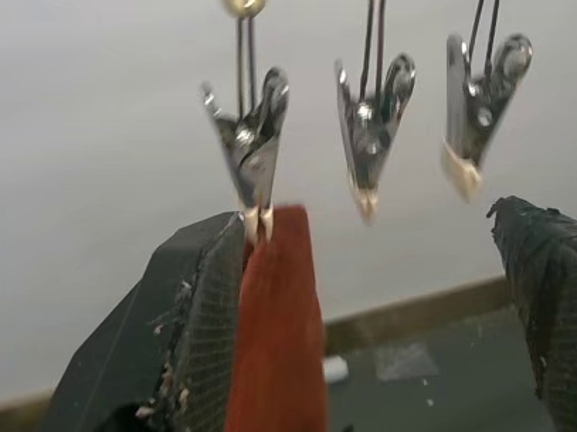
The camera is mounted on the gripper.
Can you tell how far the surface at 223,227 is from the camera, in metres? Depth: 0.091 metres.
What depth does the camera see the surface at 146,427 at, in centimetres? The depth is 6.1 centimetres.
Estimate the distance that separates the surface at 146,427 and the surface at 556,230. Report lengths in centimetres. Roughly 6.2 centimetres.
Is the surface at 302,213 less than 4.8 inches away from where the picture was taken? no
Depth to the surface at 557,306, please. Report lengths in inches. 3.0 inches.
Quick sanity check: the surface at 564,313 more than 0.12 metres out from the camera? no
